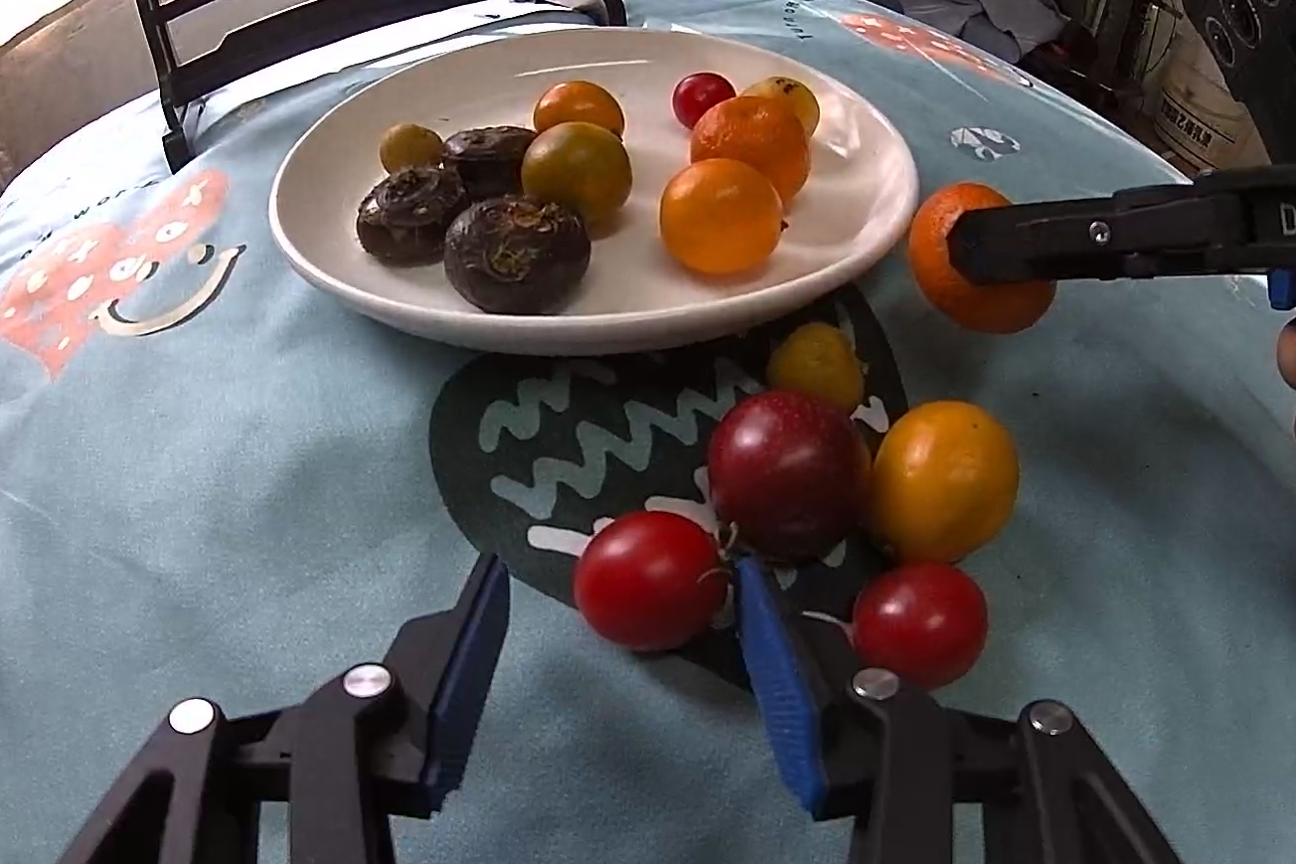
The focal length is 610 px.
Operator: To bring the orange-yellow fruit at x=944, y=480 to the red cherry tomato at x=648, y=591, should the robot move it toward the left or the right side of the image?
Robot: left
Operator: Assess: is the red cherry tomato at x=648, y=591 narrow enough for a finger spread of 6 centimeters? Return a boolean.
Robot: true
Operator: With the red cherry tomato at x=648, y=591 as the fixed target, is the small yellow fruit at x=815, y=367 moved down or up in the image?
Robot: down
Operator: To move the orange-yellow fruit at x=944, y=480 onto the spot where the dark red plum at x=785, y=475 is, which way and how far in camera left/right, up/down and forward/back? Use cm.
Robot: left 3.8 centimeters, up 0.2 centimeters, forward 0.1 centimeters
